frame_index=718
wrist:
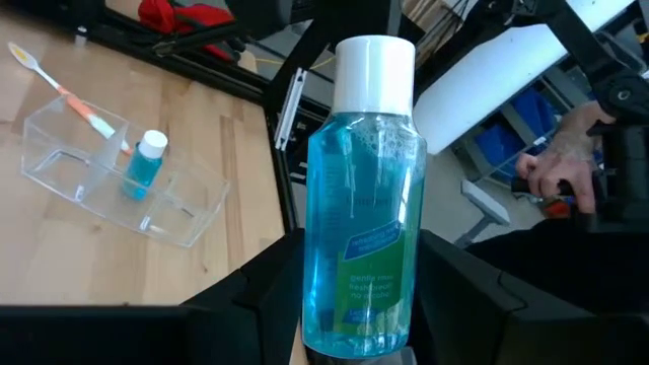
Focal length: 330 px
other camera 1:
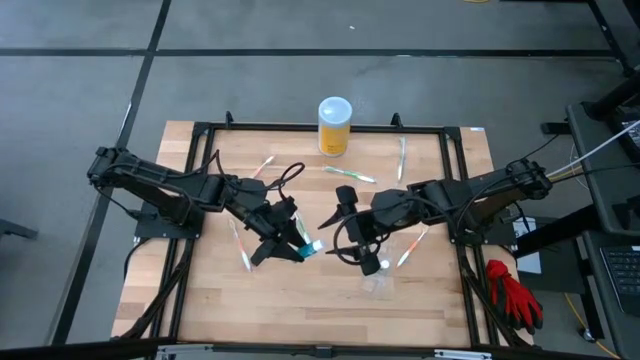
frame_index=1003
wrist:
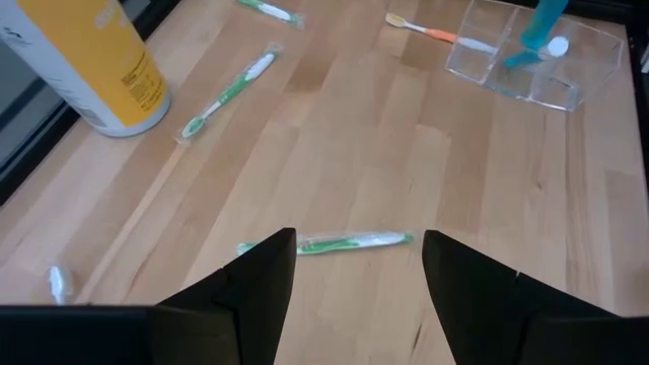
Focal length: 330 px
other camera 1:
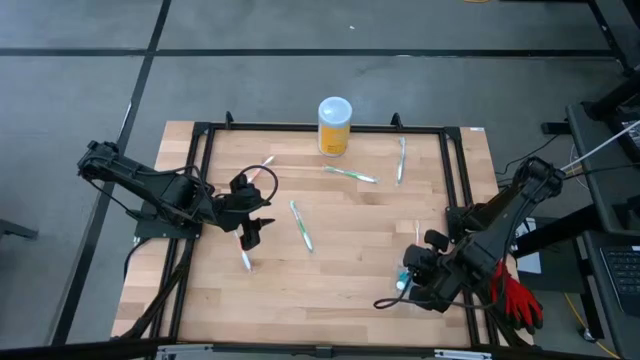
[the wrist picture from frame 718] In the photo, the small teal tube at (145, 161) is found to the left of the gripper.
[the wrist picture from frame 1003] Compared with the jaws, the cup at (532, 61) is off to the right.
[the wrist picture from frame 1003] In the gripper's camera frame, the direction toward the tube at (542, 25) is up.
